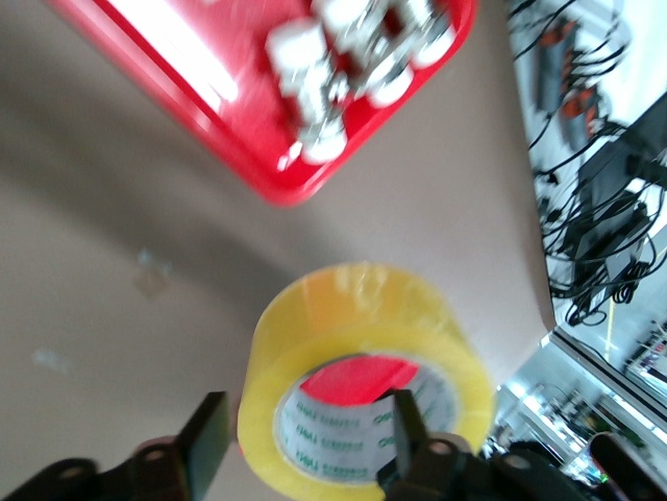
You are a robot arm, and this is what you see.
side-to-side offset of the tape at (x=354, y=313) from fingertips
Approximately 18 mm to the right.

